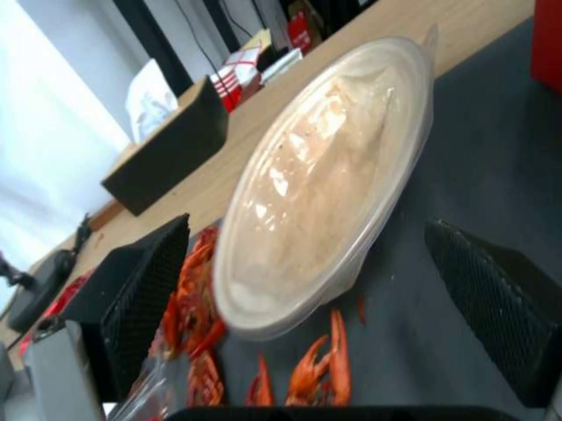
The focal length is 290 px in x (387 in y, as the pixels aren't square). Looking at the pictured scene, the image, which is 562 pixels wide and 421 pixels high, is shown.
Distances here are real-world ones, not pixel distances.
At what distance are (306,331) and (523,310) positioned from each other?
6.17 inches

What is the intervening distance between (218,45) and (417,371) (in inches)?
45.74

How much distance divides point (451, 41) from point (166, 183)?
465 millimetres

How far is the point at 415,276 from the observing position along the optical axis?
0.20 meters

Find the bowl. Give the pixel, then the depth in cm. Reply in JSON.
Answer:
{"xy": [328, 181], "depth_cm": 27.7}

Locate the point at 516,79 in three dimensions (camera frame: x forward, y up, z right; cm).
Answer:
(24.2, 8.6, 20.2)

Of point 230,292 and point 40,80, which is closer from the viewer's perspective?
point 230,292

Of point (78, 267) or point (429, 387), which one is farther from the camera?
point (78, 267)

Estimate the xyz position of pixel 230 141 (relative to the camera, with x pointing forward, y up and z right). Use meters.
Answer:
(0.504, 0.093, -0.091)

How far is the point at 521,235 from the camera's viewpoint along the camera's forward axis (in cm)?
17.4

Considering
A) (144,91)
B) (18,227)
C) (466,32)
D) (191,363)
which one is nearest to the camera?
(191,363)

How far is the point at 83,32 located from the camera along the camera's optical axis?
565mm

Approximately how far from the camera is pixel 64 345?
0.06 metres

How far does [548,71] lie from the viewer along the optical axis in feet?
0.67

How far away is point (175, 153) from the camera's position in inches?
19.42

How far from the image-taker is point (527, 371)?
73mm

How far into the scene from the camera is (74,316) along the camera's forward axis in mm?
68

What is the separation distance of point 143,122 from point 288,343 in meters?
0.44
